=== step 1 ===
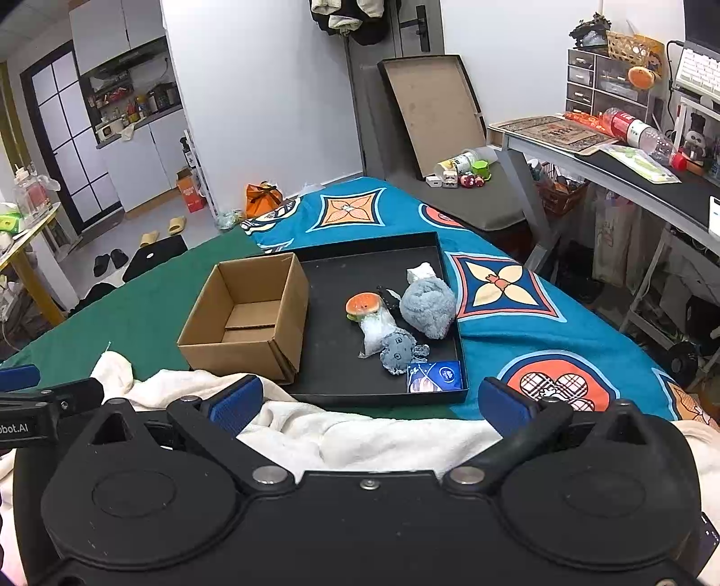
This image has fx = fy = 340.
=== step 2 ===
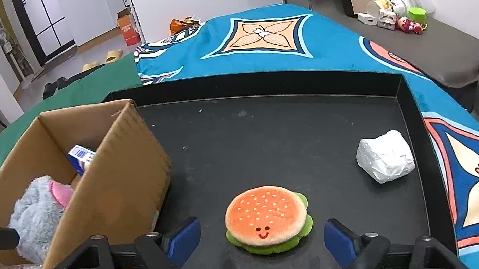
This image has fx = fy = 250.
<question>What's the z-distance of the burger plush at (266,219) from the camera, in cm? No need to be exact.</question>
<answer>Around 17 cm.</answer>
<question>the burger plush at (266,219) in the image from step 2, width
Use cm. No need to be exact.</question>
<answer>Just about 6 cm.</answer>
